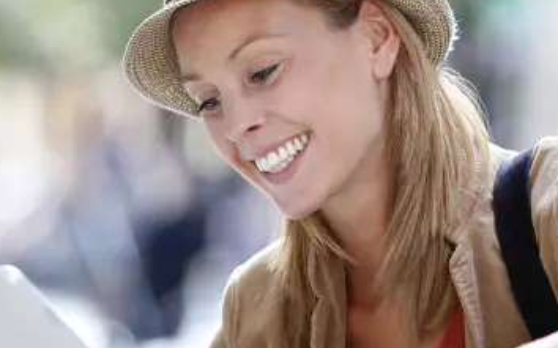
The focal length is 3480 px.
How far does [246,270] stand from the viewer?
5.60m

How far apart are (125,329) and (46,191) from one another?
13839 millimetres

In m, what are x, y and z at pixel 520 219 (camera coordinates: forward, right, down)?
(4.98, 0.35, 0.07)

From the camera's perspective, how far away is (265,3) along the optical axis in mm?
4875

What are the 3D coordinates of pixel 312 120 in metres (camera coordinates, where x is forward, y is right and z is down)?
(4.93, 0.05, -0.08)

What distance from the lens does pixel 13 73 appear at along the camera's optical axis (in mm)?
54137

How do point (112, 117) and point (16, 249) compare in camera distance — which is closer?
point (112, 117)

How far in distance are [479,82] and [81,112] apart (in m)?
9.69

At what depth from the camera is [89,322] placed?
94.8 feet

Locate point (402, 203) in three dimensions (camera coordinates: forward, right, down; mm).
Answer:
(5118, 182, 44)

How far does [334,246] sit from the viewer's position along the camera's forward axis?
5332 mm

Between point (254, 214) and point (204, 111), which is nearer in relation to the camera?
point (204, 111)

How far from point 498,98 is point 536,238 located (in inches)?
1413

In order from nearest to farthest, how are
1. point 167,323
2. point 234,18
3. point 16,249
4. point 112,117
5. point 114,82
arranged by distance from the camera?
point 234,18, point 167,323, point 112,117, point 16,249, point 114,82

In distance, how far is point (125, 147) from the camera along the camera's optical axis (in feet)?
91.9

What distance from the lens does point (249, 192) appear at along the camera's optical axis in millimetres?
39062

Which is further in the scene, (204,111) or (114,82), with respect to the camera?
(114,82)

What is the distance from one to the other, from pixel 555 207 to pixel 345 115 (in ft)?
1.23

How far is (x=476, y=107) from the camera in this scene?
5528 mm

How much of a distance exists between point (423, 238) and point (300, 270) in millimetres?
365

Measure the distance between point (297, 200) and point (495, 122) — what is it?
35.5 meters

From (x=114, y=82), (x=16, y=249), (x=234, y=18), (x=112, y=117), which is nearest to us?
(x=234, y=18)

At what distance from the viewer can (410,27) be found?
17.2 ft
